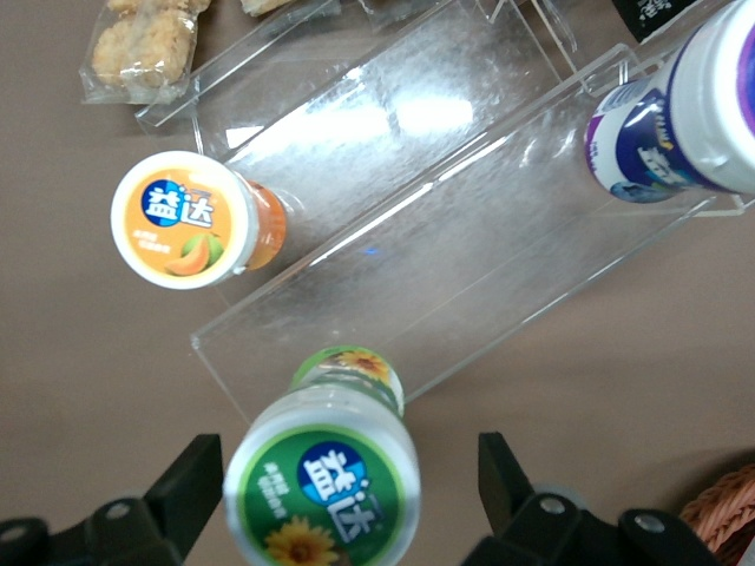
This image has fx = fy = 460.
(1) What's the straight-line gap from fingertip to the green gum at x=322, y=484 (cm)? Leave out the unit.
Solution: 3.4
